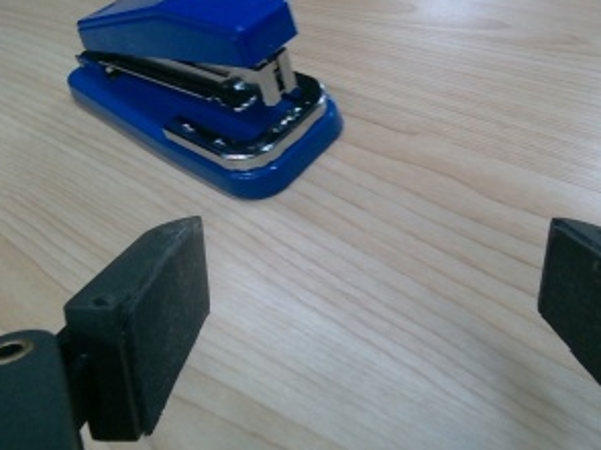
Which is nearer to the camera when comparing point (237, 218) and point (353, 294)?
point (353, 294)

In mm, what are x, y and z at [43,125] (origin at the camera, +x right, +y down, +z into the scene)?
(-119, -47, 216)

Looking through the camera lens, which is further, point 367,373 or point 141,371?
point 367,373

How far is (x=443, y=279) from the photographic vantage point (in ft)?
0.42

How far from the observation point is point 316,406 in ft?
0.37

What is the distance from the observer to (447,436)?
10.2 cm

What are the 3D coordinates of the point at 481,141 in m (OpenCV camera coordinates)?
(0.069, -0.032, 0.162)

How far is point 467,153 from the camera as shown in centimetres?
15.9

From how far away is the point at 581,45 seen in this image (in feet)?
0.62

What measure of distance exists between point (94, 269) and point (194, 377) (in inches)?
2.24

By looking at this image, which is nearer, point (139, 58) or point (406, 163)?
point (406, 163)

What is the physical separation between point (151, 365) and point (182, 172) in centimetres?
11.7

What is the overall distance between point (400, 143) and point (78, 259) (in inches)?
4.82

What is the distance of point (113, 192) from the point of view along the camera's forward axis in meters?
0.18

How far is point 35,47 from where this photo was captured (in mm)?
269

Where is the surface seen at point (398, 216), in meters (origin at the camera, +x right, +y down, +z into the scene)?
(0.033, -0.003, 0.146)

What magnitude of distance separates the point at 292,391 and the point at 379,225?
2.35 inches

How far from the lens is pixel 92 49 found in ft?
0.66

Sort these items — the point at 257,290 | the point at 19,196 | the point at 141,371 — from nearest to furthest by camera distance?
the point at 141,371 → the point at 257,290 → the point at 19,196

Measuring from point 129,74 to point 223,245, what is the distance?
102mm

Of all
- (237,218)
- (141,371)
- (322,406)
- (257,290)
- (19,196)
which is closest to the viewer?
(141,371)

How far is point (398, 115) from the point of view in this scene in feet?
0.59

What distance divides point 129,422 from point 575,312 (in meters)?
0.08
